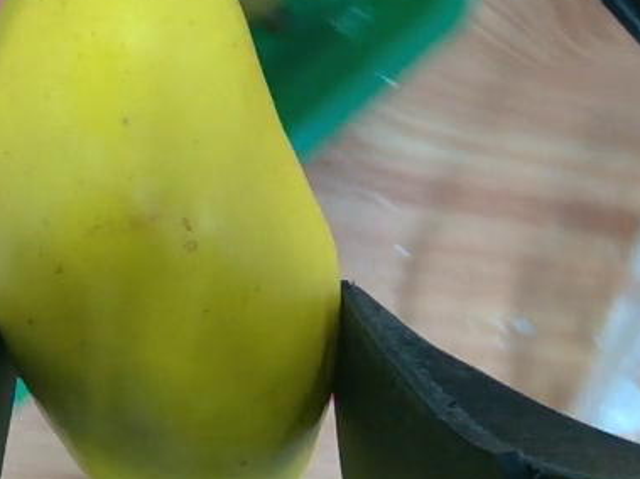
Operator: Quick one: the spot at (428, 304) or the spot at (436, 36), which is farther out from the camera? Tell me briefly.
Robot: The spot at (428, 304) is the more distant one.
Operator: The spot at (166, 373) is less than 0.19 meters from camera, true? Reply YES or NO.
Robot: YES
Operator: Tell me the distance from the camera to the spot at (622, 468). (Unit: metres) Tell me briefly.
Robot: 0.069 meters or so.
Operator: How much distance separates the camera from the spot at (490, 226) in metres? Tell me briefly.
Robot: The depth is 0.348 meters.
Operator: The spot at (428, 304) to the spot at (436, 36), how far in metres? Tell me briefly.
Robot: Around 0.130 meters.
